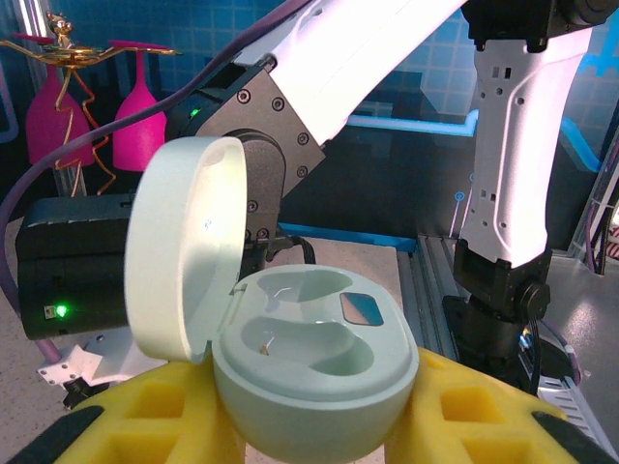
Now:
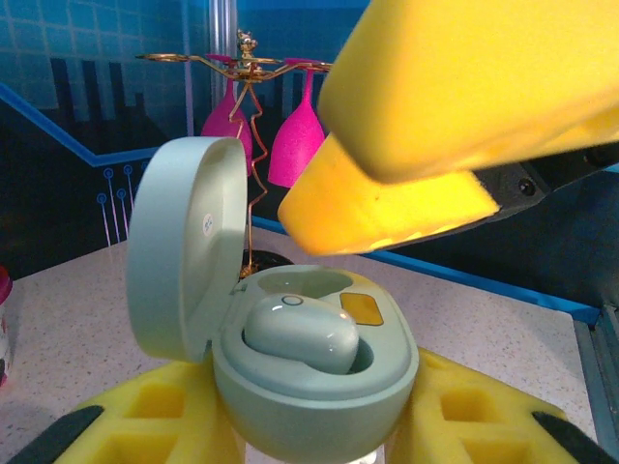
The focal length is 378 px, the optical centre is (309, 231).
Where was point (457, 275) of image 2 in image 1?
[310, 230]
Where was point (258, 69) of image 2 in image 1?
[80, 55]
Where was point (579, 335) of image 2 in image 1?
[401, 262]
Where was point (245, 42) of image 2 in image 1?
[58, 24]
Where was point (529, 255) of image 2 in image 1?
[362, 205]
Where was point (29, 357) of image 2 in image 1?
out of view
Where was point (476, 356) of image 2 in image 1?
hidden
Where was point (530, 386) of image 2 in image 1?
hidden
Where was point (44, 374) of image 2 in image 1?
out of view
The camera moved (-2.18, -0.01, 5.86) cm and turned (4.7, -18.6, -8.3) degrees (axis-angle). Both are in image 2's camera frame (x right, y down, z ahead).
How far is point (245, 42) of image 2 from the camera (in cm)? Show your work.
Same point in image 1: (58, 24)
Lens distortion: small
Without the rotation = (58, 24) rotated by (-4.7, 18.6, 8.3) degrees = (237, 65)
Shift in y = 65 − 42 = 23 px
Pixels from centre = 65 − 231 = -166 px
Depth = (focal length × move down − pixels from centre × move ahead) ÷ shift = (378 × (-0.01) − (-166) × 5.86) ÷ 23 = (-3.78 − (-972.76)) ÷ 23 = 968.98 ÷ 23 = 42.1 cm
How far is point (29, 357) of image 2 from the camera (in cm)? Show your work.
Same point in image 1: out of view, so can't triangulate
Estimated depth ≈ 39.3 cm
